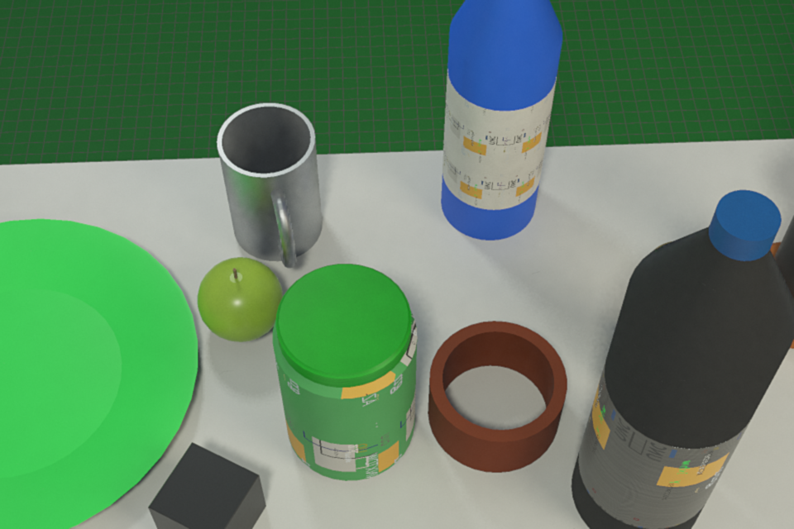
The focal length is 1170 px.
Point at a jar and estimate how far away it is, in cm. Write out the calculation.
Pixel: (346, 370)
Edges: (278, 372), (415, 372)
Size in pixels = 415 − 278 = 137 px
True size ≈ 8.5 cm
Depth = focal length × true size / size in pixels = 1170 × 8.5 / 137 = 72.6 cm
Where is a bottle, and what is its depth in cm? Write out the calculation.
Pixel: (685, 370)
Edges: (611, 342), (768, 388)
Size in pixels = √((768 − 611)² + (388 − 342)²) = 164 px
True size ≈ 8.4 cm
Depth = focal length × true size / size in pixels = 1170 × 8.4 / 164 = 59.9 cm
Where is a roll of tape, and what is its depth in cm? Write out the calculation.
Pixel: (505, 354)
Edges: (493, 472), (501, 321)
Size in pixels = √((501 − 493)² + (472 − 321)²) = 151 px
True size ≈ 10.4 cm
Depth = focal length × true size / size in pixels = 1170 × 10.4 / 151 = 80.6 cm
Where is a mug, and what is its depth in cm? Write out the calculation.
Pixel: (273, 194)
Edges: (262, 103), (277, 260)
Size in pixels = √((277 − 262)² + (260 − 103)²) = 158 px
True size ≈ 12.2 cm
Depth = focal length × true size / size in pixels = 1170 × 12.2 / 158 = 90.3 cm
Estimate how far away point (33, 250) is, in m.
0.898
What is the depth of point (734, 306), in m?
0.563
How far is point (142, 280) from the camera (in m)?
0.880
